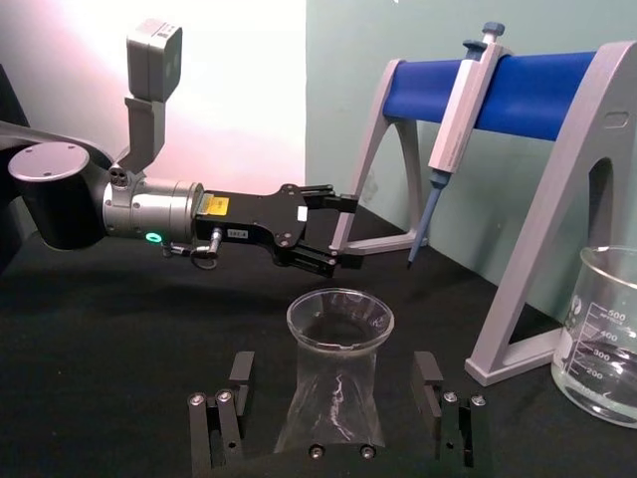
In this image, the depth of the surface at x=323, y=31 is roughly 88 cm.
Of the surface at x=261, y=346 and the surface at x=290, y=140, nearest the camera position is the surface at x=261, y=346.
From the viewpoint of this photo, the surface at x=247, y=105 is 99 cm away.
In camera coordinates, the surface at x=24, y=360 has a depth of 35 cm.
The surface at x=598, y=204 appears at a camera distance of 33 cm.
The estimated depth of the surface at x=111, y=296 from the camera is 45 cm.
As the crow flies, the surface at x=261, y=346 to the surface at x=598, y=204 is 32 cm.
